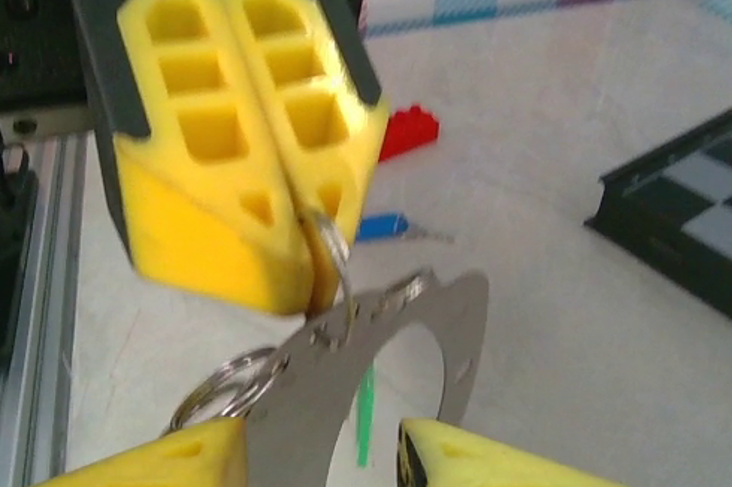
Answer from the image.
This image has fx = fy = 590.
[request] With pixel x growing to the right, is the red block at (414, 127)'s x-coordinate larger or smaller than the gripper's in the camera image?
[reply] larger
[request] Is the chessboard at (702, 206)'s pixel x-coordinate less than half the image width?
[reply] no
